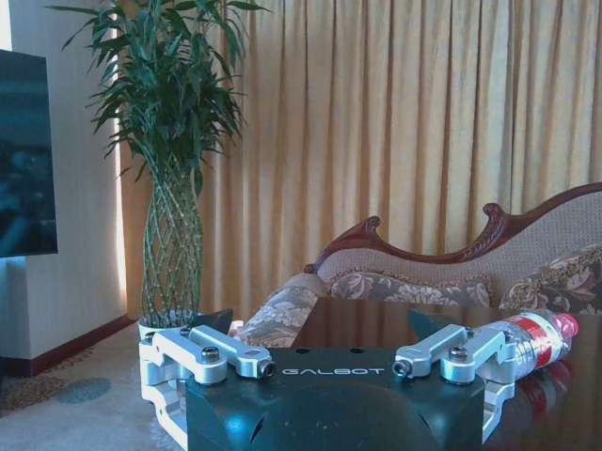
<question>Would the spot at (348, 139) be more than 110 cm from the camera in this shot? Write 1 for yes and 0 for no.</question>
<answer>1</answer>
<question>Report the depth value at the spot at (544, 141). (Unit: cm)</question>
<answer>218.9 cm</answer>
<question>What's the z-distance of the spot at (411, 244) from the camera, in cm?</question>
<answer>231.6 cm</answer>
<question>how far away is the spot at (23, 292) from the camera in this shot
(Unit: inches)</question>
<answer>77.5 in</answer>
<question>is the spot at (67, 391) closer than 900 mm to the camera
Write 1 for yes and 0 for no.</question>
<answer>0</answer>
